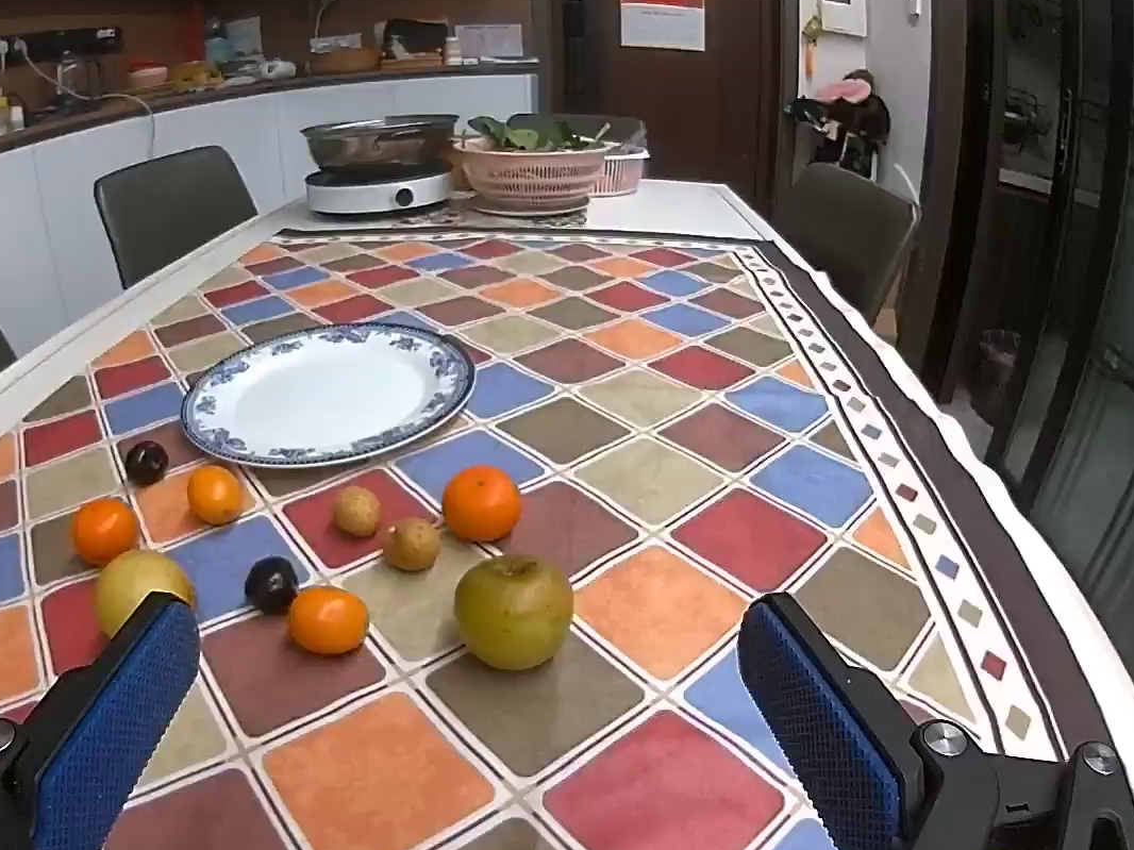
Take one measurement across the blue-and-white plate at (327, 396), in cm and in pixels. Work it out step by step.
True size ≈ 21.5 cm
Edges: (182, 418), (475, 373)
Size in pixels = √((475 - 182)² + (418 - 373)²) = 296 px
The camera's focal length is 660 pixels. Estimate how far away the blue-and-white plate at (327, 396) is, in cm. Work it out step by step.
Depth = focal length · true size / size in pixels = 660 · 21.5 / 296 = 47.9 cm
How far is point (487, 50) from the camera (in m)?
2.106
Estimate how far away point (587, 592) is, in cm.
30.0
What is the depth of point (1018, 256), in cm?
152.1
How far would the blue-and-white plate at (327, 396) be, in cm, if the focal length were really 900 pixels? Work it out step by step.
Depth = focal length · true size / size in pixels = 900 · 21.5 / 296 = 65.4 cm
